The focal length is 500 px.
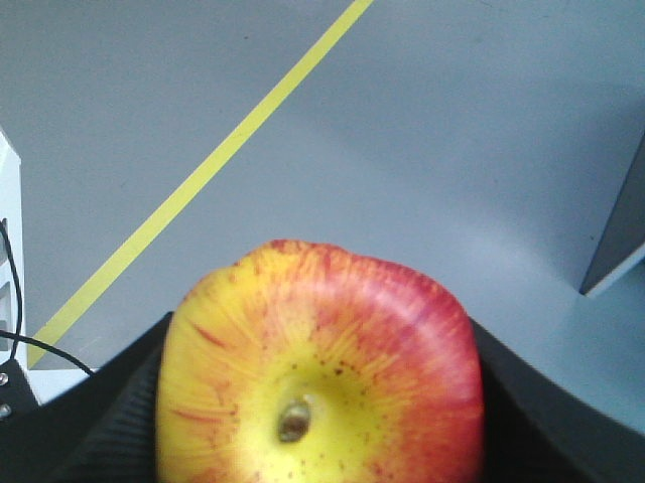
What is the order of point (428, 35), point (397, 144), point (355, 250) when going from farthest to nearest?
point (428, 35)
point (397, 144)
point (355, 250)

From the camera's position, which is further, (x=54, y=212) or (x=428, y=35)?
(x=428, y=35)

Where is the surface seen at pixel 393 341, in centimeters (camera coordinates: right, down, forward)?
(1.3, 2.1, 9.1)

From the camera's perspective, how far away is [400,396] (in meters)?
0.090

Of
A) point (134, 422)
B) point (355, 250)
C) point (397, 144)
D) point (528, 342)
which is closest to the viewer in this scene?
point (134, 422)

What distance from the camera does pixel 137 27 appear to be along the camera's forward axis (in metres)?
1.714

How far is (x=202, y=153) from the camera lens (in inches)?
56.82

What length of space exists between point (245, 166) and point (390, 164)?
1.360 feet

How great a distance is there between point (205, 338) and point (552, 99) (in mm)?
1672

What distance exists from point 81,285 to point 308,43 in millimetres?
1036

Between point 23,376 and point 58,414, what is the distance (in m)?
0.481

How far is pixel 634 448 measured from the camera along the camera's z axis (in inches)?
2.81

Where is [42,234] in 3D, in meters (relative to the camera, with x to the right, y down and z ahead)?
(-0.721, 0.024, 1.296)

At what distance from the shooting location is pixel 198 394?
86 mm

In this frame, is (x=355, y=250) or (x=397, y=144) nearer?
(x=355, y=250)

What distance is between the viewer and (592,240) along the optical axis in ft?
4.241

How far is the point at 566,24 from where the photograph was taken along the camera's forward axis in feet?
5.622

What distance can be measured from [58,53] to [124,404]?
1873mm

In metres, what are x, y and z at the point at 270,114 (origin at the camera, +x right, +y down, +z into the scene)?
(-0.158, -0.342, 1.524)

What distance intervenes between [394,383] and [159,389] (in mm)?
42

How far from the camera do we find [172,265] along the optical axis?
4.170 feet

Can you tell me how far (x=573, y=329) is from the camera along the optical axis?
46.45 inches

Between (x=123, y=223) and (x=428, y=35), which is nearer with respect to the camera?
(x=123, y=223)
